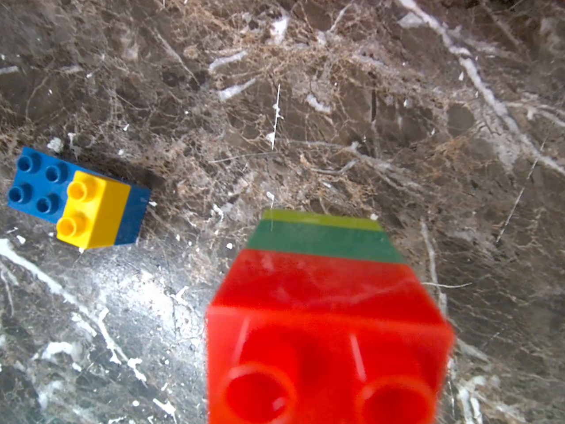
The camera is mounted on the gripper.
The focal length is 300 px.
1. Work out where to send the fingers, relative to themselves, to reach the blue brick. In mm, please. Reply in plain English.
145 mm to the left, 36 mm up and 89 mm forward from the fingertips.
